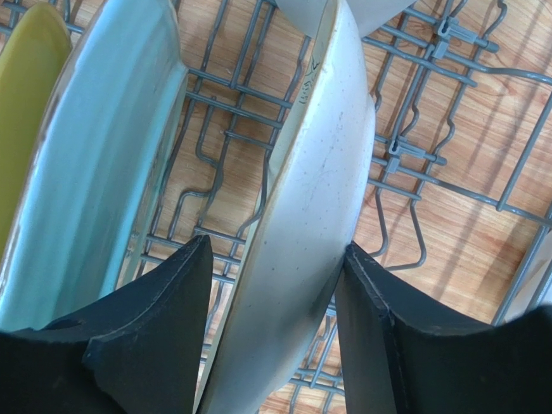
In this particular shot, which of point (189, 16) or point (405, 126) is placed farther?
point (405, 126)

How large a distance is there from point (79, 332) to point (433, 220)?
0.295 metres

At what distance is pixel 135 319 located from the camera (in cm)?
7.6

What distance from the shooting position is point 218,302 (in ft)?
1.005

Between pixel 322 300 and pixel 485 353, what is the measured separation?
0.255ft

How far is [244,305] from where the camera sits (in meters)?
0.100

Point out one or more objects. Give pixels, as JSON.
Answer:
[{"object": "upright cream plate", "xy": [317, 161]}]

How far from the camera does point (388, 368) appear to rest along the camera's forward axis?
0.070m

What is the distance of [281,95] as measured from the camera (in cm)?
27.6

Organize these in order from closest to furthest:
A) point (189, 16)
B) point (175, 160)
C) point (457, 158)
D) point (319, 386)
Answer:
point (189, 16), point (175, 160), point (457, 158), point (319, 386)

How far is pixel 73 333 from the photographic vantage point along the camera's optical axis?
6.3 centimetres

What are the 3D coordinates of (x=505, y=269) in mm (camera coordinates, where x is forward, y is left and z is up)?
(336, -187, -51)

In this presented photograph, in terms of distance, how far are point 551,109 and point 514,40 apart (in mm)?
60

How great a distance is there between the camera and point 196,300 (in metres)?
0.120

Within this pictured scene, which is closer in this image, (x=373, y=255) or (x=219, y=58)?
(x=219, y=58)

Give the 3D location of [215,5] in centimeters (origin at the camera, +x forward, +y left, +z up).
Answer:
(25.6, 3.8, 12.9)

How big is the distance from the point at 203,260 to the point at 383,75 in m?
0.207

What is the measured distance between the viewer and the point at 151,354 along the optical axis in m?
0.077
